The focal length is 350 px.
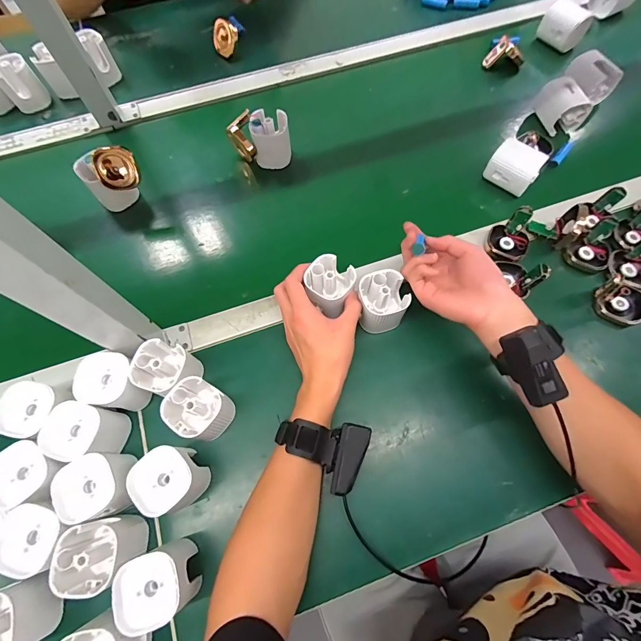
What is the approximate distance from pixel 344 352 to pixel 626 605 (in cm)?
30.5

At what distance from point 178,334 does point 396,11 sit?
0.782 metres

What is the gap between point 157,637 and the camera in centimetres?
33.4

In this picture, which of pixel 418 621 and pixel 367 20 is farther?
pixel 367 20

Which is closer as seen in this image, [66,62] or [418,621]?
[418,621]

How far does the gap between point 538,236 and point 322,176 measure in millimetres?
363

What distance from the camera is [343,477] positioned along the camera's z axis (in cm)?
35.0

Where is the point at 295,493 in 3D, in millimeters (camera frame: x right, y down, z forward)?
(-24, 163, 330)

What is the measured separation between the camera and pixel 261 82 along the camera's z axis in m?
0.641

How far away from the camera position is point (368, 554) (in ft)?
1.152

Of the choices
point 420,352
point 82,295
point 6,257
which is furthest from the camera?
point 420,352

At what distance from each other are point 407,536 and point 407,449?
8.5cm

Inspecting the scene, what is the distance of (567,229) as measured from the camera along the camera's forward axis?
47.0 centimetres

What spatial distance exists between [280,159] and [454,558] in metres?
0.658

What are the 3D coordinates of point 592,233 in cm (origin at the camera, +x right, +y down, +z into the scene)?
(37.3, -12.0, 48.0)

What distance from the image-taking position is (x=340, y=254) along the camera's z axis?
0.685m

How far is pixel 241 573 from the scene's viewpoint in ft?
0.968

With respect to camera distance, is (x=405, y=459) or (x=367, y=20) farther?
(x=367, y=20)

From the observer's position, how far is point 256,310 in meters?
0.458

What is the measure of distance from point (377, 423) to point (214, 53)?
735mm

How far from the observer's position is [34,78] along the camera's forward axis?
0.588 meters

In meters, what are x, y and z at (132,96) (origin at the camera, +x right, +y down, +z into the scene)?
(-0.329, -0.393, 0.614)

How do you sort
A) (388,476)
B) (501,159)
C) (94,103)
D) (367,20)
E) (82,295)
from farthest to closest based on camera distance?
(367,20), (94,103), (501,159), (388,476), (82,295)
